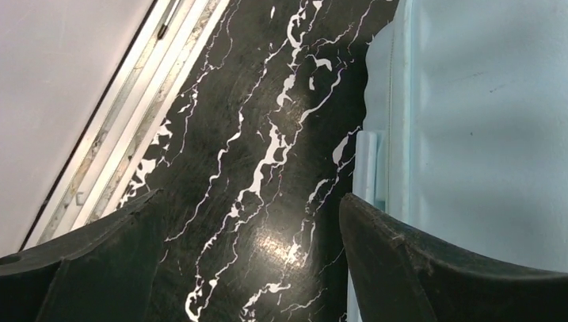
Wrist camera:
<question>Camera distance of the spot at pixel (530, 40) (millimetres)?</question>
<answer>About 113 millimetres.</answer>
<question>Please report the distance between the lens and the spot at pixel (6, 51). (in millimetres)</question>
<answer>About 170 millimetres.</answer>
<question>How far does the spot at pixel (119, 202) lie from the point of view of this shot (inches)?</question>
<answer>About 11.6 inches.</answer>
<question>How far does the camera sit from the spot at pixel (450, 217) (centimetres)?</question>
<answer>About 14.4 centimetres.</answer>
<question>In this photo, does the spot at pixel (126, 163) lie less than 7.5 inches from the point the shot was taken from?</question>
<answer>Nope.</answer>
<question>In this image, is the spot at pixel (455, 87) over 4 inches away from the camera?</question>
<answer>Yep.</answer>
